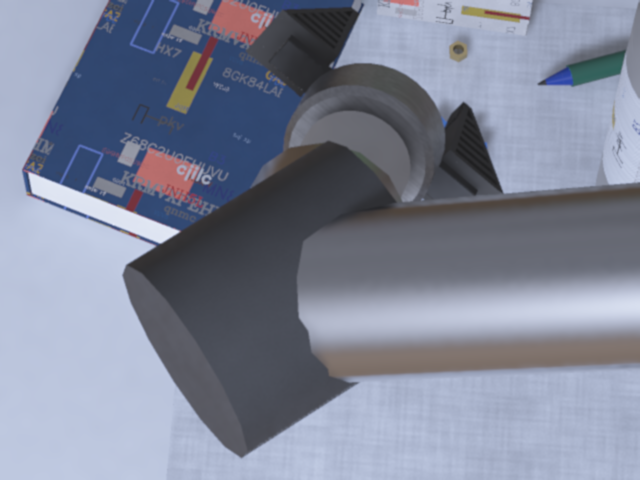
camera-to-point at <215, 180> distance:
4.9ft
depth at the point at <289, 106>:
5.0ft
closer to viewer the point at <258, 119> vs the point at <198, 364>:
the point at <198, 364>
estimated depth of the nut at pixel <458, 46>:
5.1ft
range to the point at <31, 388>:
4.9ft
